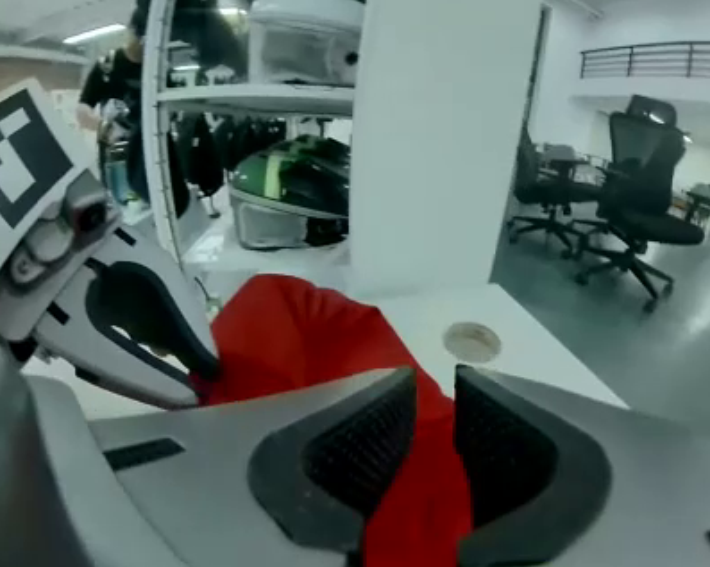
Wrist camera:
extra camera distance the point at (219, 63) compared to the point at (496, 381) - 25 inches.
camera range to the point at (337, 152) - 42 inches.
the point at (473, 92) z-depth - 12 inches.
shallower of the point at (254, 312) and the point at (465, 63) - The point at (254, 312).
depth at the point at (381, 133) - 13 inches.
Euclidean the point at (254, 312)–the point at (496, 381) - 8 inches.
